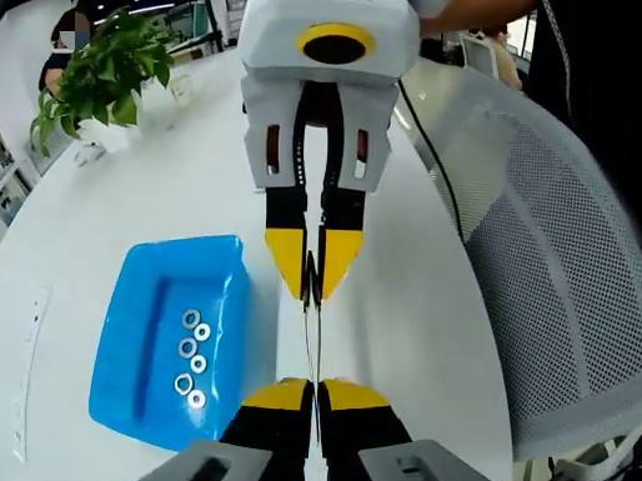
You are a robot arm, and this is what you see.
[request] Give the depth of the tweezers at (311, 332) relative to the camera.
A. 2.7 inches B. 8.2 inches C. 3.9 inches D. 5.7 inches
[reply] B. 8.2 inches
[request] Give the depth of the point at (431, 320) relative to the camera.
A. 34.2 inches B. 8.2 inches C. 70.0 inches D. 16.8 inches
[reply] B. 8.2 inches
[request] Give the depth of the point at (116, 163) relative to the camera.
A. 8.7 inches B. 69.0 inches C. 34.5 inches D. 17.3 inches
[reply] D. 17.3 inches
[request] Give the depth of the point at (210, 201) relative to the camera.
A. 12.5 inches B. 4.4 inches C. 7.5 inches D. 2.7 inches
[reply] A. 12.5 inches
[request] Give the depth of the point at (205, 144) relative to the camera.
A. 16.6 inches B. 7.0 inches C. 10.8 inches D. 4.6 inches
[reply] A. 16.6 inches
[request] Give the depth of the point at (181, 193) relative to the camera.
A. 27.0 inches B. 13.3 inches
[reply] B. 13.3 inches
